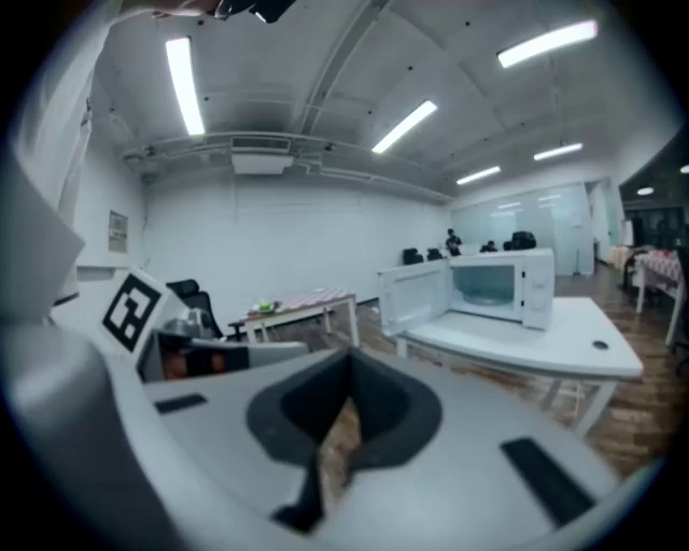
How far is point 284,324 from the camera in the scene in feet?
9.344

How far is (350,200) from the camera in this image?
358.0cm

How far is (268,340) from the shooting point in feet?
6.676

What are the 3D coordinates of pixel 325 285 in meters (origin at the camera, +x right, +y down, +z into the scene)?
(-0.451, 0.293, 3.259)

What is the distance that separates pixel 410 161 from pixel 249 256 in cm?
386.0

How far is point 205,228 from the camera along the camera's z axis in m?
2.265

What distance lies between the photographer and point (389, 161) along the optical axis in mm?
3791

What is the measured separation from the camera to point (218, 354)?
0.100 metres

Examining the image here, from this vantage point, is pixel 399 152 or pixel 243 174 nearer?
pixel 243 174

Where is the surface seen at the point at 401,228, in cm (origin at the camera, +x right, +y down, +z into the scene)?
(145.7, -117.1, 424.7)

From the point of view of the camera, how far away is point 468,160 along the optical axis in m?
3.653

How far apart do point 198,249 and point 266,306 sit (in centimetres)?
226.6

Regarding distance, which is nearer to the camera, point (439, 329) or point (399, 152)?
point (439, 329)

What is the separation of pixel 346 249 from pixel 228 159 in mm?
2969

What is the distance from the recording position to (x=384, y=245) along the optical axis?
3.962m

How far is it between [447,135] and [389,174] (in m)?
1.848

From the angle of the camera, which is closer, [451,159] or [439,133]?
[439,133]
